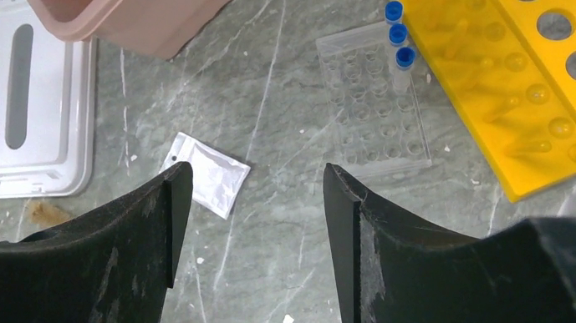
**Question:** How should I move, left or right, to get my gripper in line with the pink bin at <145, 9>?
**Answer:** The answer is left.

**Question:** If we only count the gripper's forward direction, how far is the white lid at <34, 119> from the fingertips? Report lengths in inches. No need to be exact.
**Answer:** 9 inches forward.

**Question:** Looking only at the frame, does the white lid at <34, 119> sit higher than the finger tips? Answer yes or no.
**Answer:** Yes.

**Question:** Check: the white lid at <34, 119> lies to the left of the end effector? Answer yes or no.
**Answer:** yes

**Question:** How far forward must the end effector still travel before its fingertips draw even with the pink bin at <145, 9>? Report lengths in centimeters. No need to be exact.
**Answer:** About 20 centimeters.

